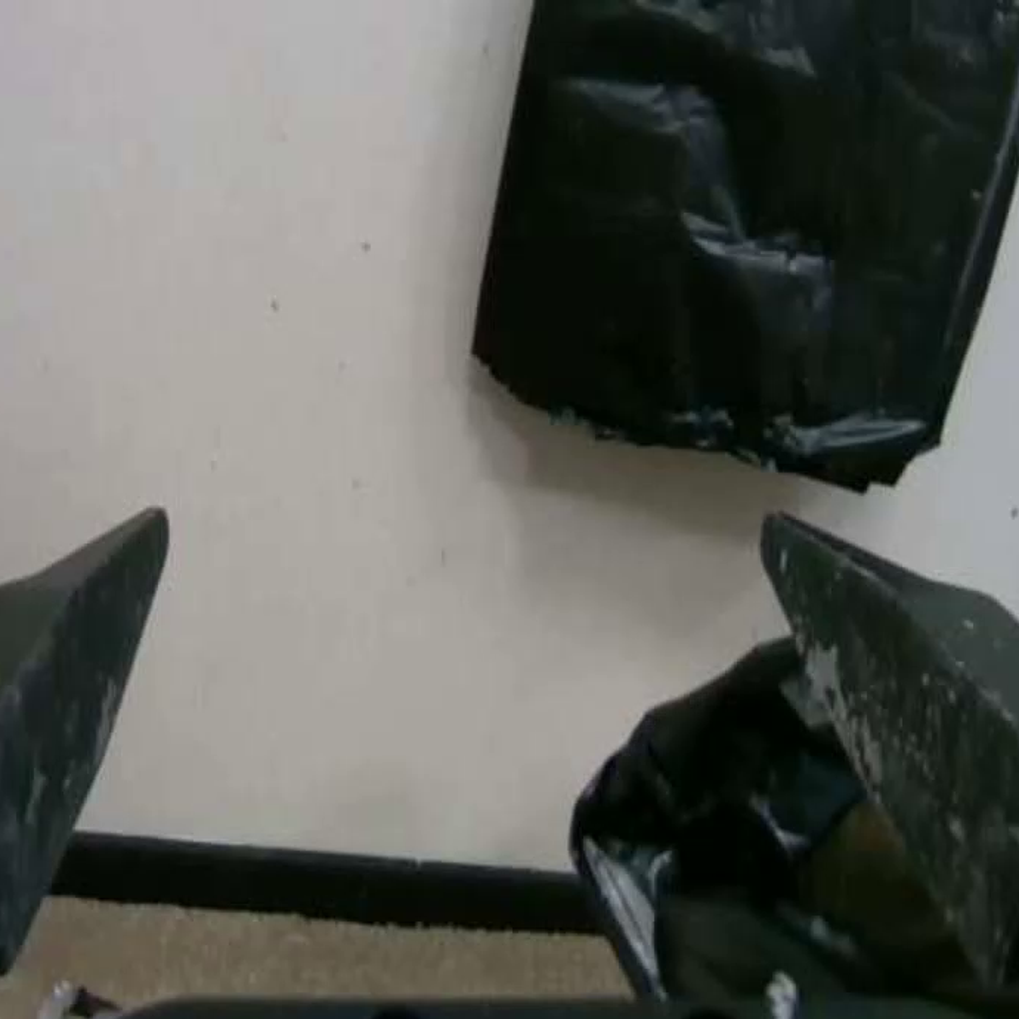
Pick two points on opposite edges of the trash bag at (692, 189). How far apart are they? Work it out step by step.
Real size ≈ 32.1 cm
Edges: (507, 151), (996, 252)
Size in pixels = sqrt((996 - 507)^2 + (252 - 151)^2) = 499 px
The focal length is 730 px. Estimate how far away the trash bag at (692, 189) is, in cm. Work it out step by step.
Distance = focal length * real size / size in pixels = 730 * 32.1 / 499 = 47.0 cm
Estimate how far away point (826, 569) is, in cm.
10.6
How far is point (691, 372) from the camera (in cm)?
47.6
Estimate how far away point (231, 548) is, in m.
0.577
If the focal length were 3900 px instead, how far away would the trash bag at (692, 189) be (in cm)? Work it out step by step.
Distance = focal length * real size / size in pixels = 3900 * 32.1 / 499 = 250.9 cm
